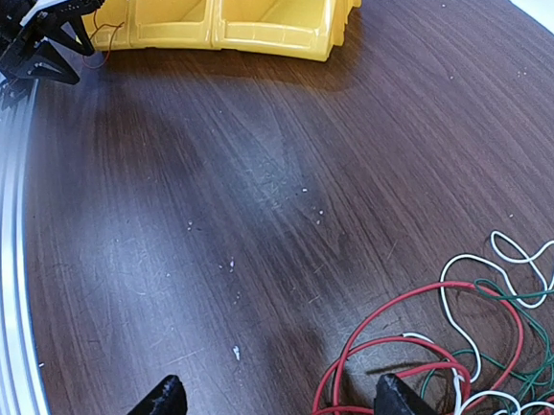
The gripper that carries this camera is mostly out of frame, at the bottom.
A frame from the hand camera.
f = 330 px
> The yellow bin at 160,27 sits on which side of the fingers, left or right?
Left
> Which way, up or down in its own camera frame, should the end effector shift to point directly at the yellow bin at 160,27?
Up
> How far ahead of the fingertips, in the direction they point, is the yellow bin at 160,27?
About 30.4 centimeters
